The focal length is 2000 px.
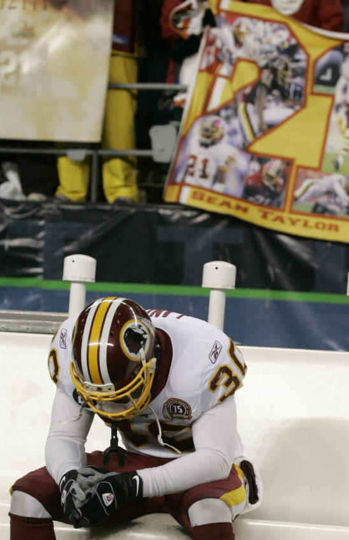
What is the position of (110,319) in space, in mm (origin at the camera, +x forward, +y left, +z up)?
(4852, 155, -120)

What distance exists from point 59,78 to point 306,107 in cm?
145

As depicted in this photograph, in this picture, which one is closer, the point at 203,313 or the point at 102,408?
the point at 102,408

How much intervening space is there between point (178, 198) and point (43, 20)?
4.20ft

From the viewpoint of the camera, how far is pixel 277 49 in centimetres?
1088

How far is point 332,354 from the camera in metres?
6.87

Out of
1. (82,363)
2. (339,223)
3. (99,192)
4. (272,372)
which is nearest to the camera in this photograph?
(82,363)

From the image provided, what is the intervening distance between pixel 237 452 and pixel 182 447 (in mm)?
161

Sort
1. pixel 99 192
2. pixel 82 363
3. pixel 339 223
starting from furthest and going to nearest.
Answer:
pixel 99 192 → pixel 339 223 → pixel 82 363

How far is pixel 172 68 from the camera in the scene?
11749mm

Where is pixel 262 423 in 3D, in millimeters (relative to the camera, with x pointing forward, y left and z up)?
(6645, -293, -510)

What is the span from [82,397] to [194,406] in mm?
285

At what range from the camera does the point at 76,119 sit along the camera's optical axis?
11.2 m

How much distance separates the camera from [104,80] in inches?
437

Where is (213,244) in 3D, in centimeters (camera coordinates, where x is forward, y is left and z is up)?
(1096, -21, 14)

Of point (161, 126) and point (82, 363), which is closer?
point (82, 363)

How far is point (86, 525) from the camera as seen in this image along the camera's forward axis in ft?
16.0

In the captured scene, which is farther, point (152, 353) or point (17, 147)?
point (17, 147)

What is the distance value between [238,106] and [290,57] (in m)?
0.38

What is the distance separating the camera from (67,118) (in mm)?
11207

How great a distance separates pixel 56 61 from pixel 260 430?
4992mm

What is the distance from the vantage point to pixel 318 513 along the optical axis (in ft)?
20.5

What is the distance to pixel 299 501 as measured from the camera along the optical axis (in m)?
6.34
